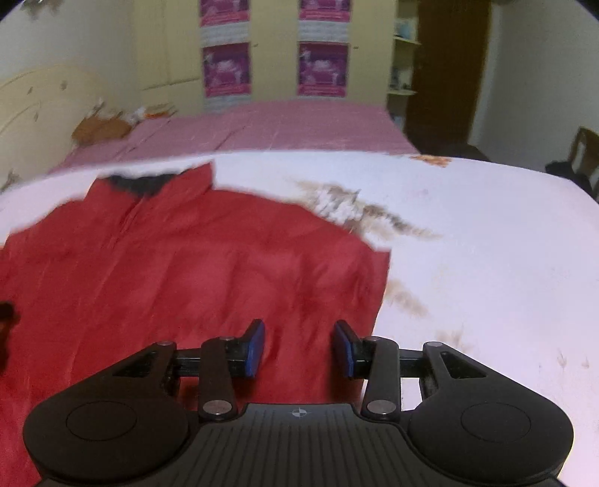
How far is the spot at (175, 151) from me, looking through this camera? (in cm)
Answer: Depth: 115.6 centimetres.
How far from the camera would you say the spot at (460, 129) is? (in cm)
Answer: That's 235.0 centimetres.
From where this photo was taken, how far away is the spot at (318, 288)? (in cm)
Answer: That's 21.2 centimetres.
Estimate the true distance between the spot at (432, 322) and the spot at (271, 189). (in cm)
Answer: Looks like 23.9 centimetres.
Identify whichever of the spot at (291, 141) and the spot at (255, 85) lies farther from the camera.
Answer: Farther: the spot at (255, 85)
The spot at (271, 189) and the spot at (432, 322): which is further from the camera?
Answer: The spot at (271, 189) is further away.
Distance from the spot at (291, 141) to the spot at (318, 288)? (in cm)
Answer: Roughly 104.0 centimetres in a straight line.
